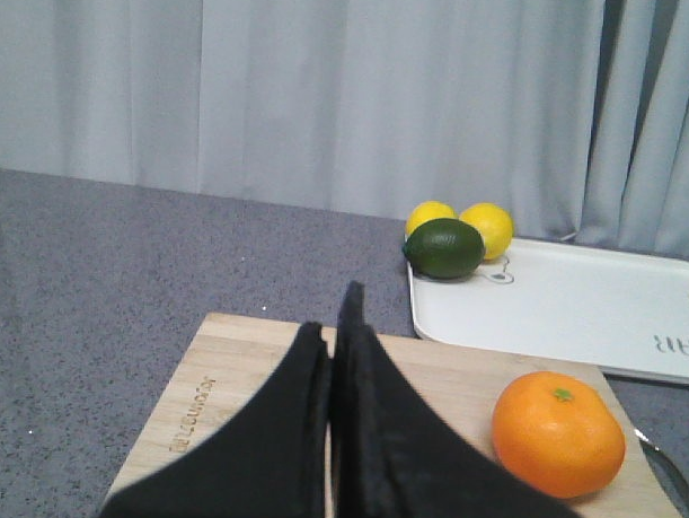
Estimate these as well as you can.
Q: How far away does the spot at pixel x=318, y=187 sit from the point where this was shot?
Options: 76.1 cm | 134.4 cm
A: 76.1 cm
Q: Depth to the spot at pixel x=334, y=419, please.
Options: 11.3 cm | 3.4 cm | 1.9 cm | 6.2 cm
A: 11.3 cm
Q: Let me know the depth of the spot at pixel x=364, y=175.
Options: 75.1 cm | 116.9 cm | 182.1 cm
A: 75.1 cm
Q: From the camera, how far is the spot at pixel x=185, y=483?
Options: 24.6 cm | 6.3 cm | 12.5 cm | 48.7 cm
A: 6.3 cm
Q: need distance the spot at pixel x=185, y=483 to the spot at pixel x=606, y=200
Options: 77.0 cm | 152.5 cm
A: 77.0 cm
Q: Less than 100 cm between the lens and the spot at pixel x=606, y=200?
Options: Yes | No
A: Yes
